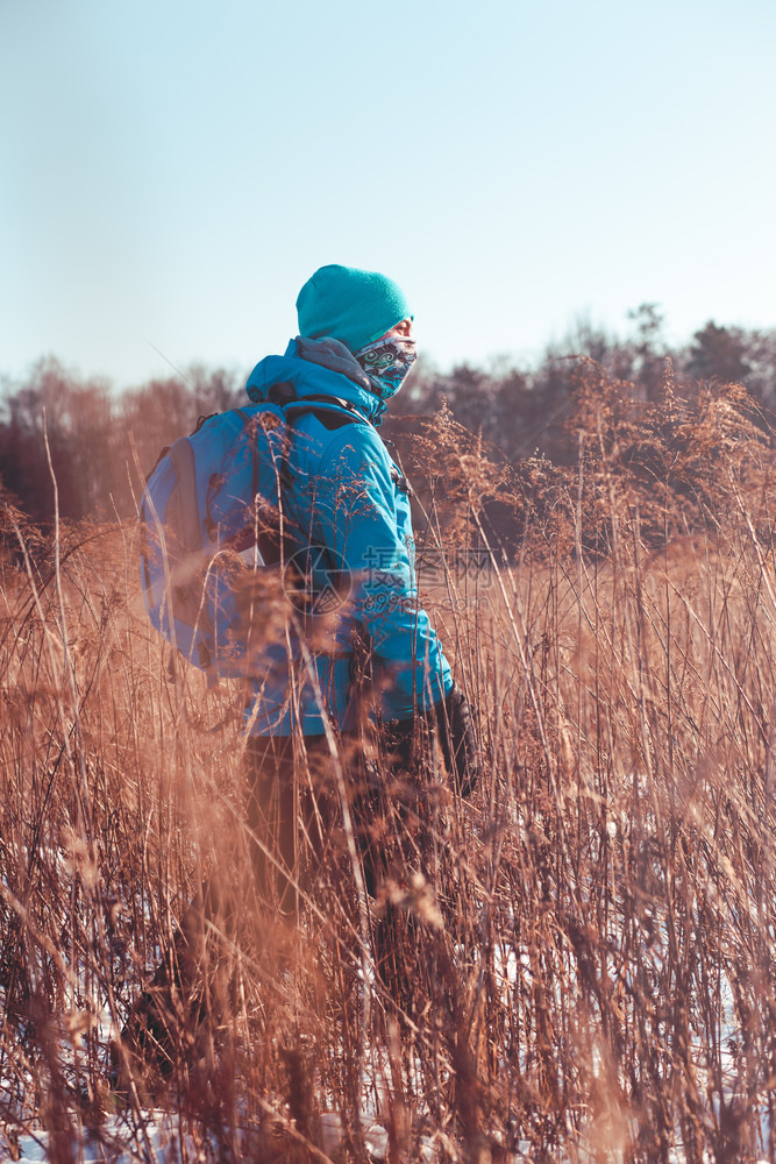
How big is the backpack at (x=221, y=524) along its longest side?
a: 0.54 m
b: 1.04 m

a

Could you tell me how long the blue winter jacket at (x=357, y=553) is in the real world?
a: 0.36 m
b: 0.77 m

b

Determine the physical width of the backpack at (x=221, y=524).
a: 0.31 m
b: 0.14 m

a

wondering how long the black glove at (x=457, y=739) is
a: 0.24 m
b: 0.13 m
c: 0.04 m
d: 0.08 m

a

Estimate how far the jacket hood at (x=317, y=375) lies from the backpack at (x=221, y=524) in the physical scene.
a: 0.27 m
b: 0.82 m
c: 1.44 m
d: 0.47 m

d

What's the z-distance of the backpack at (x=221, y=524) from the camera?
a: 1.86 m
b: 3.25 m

a

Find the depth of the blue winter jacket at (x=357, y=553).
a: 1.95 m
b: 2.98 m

a

